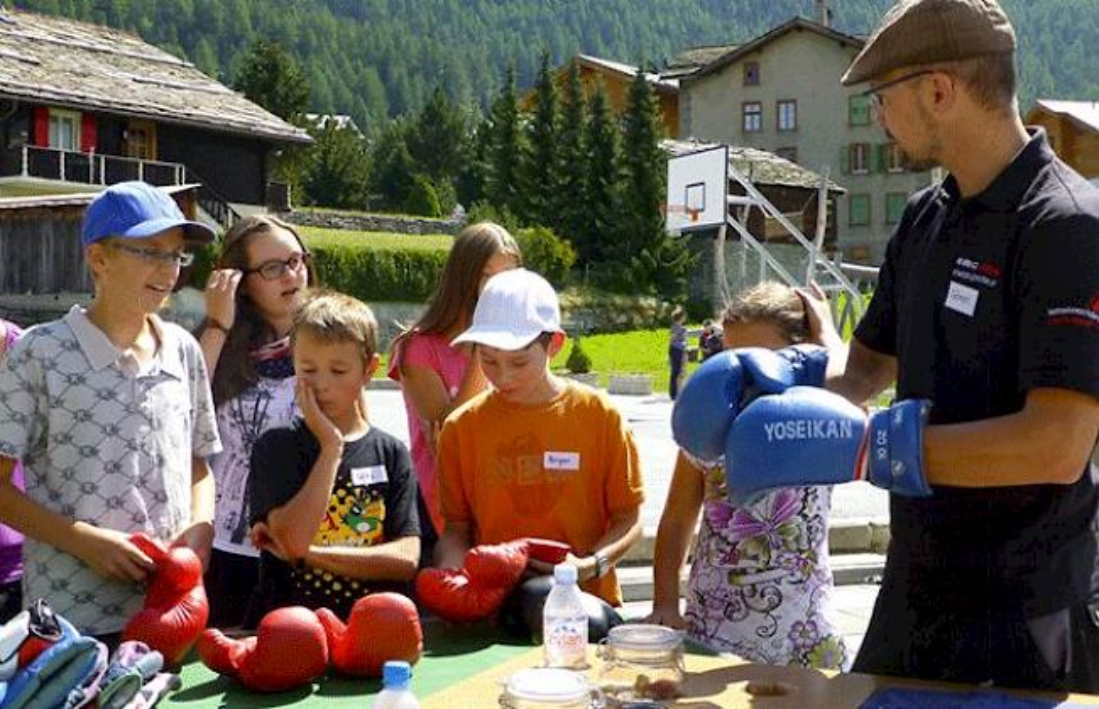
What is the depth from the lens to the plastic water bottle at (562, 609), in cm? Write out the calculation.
Edges: (566, 562), (566, 669)
Actual size parallel to the image plane ~ 21.8 cm
Apparent size = 669 - 562 = 107 px
Focal length ~ 1330 px
Distance = focal length * actual size / apparent size = 1330 * 21.8 / 107 = 271.0 cm
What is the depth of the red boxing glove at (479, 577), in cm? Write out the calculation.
Edges: (417, 599), (528, 552)
Actual size parallel to the image plane ~ 28.4 cm
Apparent size = sqrt((528 - 417)**2 + (599 - 552)**2) = 121 px
Distance = focal length * actual size / apparent size = 1330 * 28.4 / 121 = 312.2 cm
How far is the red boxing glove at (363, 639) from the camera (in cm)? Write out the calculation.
Edges: (328, 648), (421, 623)
Actual size parallel to the image plane ~ 20.4 cm
Apparent size = sqrt((421 - 328)**2 + (648 - 623)**2) = 96 px
Distance = focal length * actual size / apparent size = 1330 * 20.4 / 96 = 282.6 cm
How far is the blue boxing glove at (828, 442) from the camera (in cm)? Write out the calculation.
Edges: (726, 442), (923, 441)
Actual size parallel to the image plane ~ 33.9 cm
Apparent size = sqrt((923 - 726)**2 + (442 - 441)**2) = 197 px
Distance = focal length * actual size / apparent size = 1330 * 33.9 / 197 = 228.9 cm
